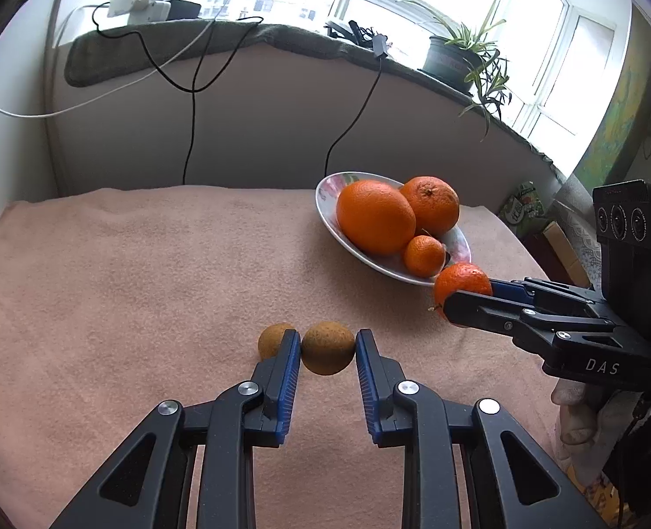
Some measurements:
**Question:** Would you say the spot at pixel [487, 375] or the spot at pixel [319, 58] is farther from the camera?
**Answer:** That would be the spot at pixel [319, 58].

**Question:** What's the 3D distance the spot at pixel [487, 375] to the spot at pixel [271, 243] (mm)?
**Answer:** About 226 mm apart.

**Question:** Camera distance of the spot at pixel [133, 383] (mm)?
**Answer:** 119 mm or so.

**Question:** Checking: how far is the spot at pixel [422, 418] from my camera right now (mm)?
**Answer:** Depth: 62 mm.

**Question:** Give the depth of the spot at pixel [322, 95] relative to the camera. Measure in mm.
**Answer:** I'd say 356 mm.

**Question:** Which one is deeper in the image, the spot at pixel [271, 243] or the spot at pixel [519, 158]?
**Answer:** The spot at pixel [519, 158], it's more distant.

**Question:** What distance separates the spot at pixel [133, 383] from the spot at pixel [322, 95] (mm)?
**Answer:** Estimated: 424 mm.

